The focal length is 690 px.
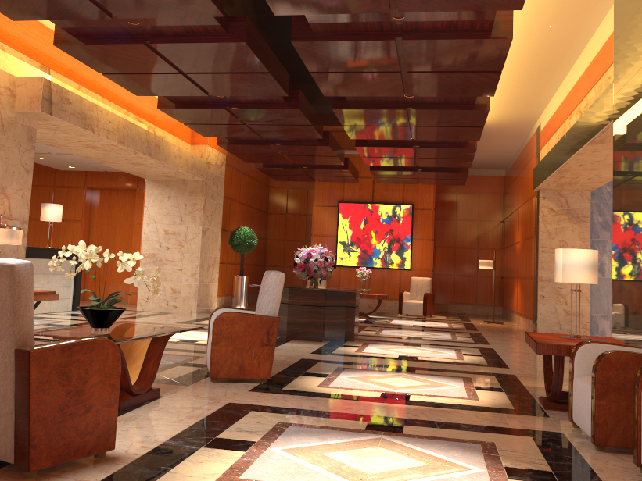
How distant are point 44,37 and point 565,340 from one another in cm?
725

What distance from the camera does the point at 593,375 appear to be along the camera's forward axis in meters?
4.27

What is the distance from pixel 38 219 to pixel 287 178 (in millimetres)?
6070

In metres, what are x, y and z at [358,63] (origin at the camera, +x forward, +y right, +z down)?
(7.55, 0.41, -1.95)

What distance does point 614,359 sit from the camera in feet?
13.8

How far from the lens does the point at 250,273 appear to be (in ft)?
63.8

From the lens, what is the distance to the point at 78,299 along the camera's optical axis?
1310 centimetres

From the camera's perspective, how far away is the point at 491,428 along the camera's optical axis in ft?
15.5

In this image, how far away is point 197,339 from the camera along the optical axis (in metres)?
9.26

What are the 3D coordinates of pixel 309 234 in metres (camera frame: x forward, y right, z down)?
(20.89, -0.36, -0.18)

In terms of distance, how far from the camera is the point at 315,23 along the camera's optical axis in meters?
6.64

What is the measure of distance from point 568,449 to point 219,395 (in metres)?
2.50

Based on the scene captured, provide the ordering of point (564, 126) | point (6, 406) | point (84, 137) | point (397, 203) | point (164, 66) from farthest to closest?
point (397, 203)
point (564, 126)
point (84, 137)
point (164, 66)
point (6, 406)

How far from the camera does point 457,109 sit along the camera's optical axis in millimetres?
9478

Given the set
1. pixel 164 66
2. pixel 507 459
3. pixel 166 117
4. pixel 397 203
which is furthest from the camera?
pixel 397 203

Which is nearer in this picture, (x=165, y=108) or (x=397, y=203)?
(x=165, y=108)

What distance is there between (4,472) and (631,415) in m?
3.41

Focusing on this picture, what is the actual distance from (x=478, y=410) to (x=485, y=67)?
3.88m

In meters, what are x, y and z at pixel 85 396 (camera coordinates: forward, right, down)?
(3.30, -1.11, 0.74)

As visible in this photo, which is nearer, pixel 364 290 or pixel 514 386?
pixel 514 386

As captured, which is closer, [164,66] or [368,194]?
[164,66]

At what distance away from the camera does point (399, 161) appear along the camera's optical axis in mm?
13992

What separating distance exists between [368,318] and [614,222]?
8.60m
